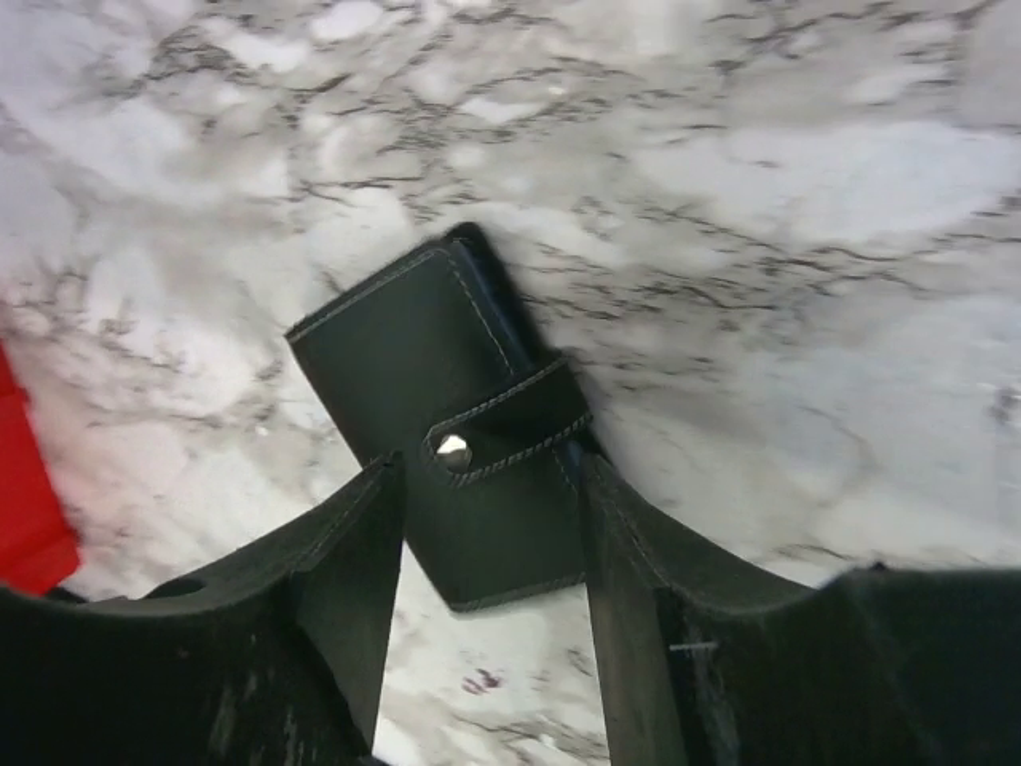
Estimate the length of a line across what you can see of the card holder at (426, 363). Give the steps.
Actual size ~ 10.4 cm
Opposite edges: (378, 272), (568, 584)
Size in the image = sqrt((568 - 378)**2 + (584 - 272)**2) = 365 px
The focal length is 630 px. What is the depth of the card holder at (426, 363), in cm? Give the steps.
Distance = focal length * actual size / size in the image = 630 * 10.4 / 365 = 18.0 cm
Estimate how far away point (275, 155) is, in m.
0.19
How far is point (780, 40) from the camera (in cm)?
12.5
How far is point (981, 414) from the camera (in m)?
0.14
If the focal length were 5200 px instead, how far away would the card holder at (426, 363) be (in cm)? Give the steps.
Distance = focal length * actual size / size in the image = 5200 * 10.4 / 365 = 148.2 cm
